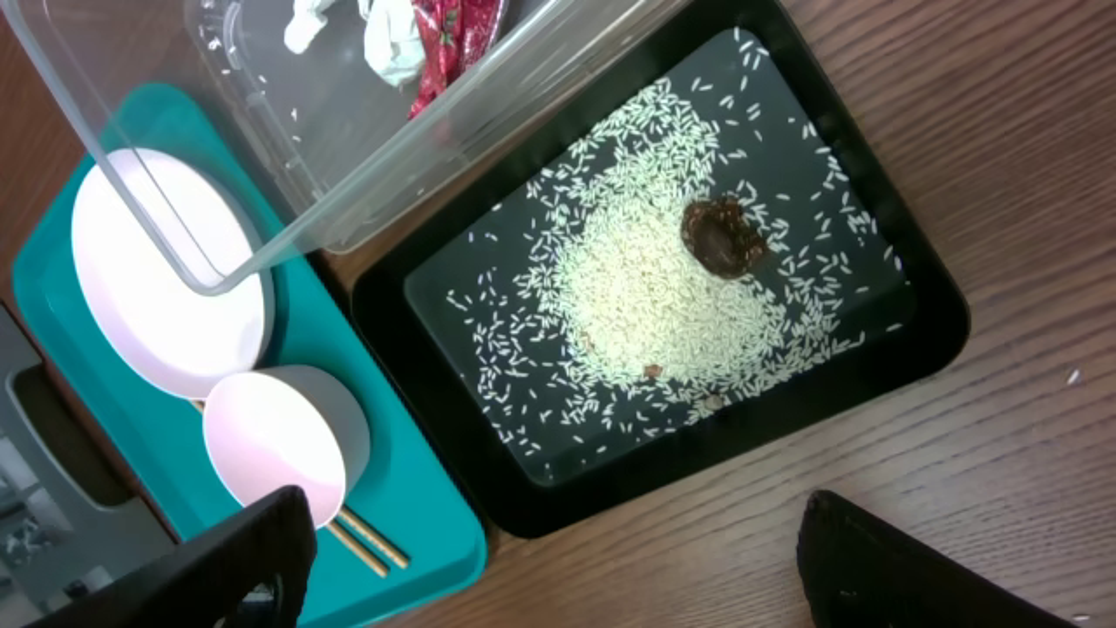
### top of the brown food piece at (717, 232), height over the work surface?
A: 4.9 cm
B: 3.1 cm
B

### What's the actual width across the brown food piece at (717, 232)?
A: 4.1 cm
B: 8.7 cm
A

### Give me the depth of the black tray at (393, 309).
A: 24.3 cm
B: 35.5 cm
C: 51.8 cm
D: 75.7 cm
B

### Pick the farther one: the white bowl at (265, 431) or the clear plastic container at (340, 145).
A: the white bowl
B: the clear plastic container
A

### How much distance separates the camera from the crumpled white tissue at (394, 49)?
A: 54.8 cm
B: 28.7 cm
B

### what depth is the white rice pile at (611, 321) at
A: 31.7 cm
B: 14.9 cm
A

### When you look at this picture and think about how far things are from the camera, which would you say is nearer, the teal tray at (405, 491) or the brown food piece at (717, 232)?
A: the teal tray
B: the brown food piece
B

